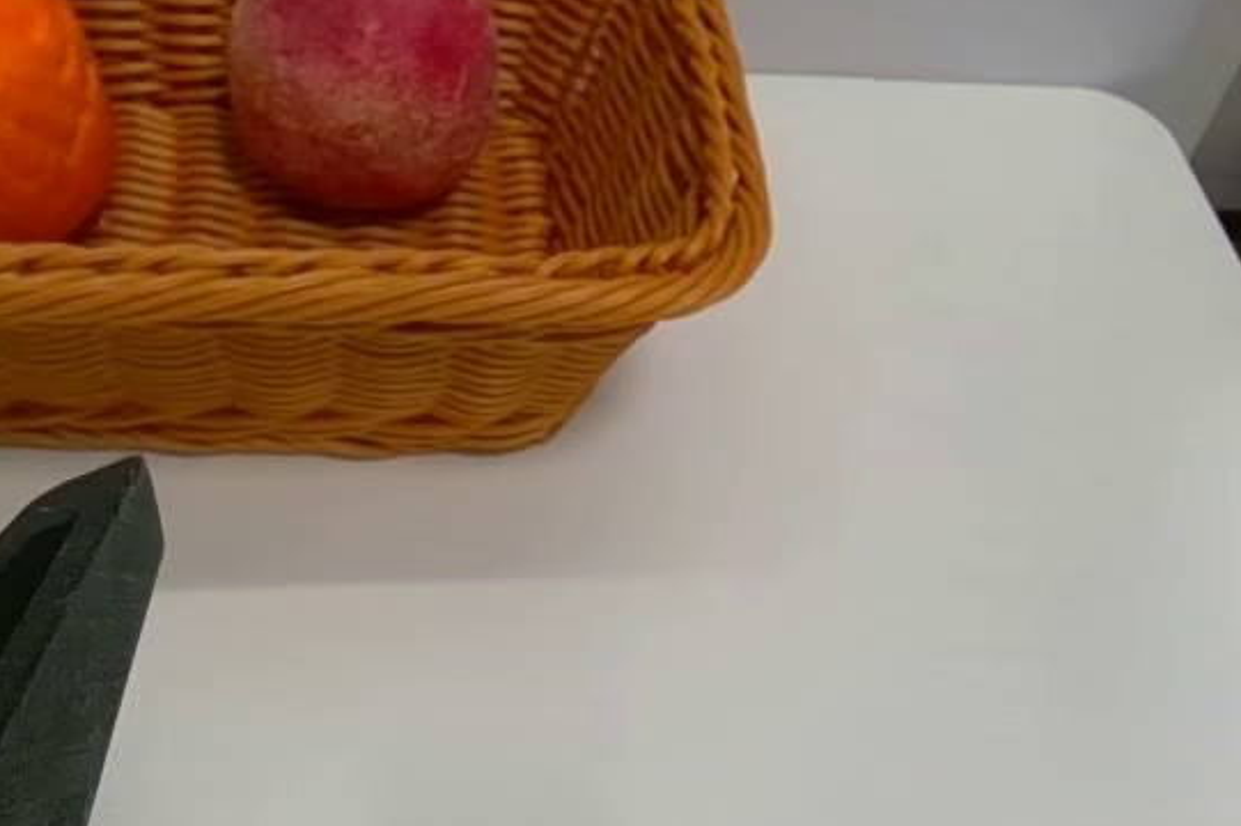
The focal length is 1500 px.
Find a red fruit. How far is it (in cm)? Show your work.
Location: (361, 12)
Endpoints: (230, 50), (496, 50)
Span in the image = 496 - 230 = 266 px
Physical span ≈ 6.8 cm
Depth = focal length · physical span / span in the image = 1500 · 6.8 / 266 = 38.3 cm
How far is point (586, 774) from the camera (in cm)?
34.1
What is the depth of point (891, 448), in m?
0.418
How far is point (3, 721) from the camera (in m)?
0.094
